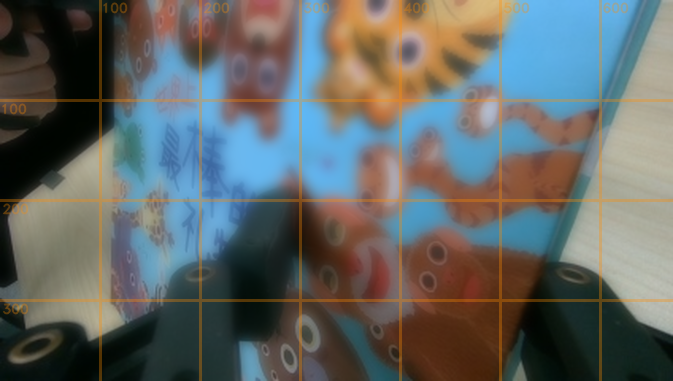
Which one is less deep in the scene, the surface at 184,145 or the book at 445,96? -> book at 445,96
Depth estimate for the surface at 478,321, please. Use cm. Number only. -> 6.7
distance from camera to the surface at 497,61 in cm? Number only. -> 6.1
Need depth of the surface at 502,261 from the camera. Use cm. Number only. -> 6.3
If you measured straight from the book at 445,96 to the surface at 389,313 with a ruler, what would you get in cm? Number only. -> 5.0
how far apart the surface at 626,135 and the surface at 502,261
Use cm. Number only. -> 22.1
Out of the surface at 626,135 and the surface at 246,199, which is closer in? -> surface at 246,199
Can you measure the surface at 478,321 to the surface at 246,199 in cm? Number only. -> 8.7
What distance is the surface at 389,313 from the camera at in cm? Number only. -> 8.0
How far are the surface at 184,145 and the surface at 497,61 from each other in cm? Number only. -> 15.0
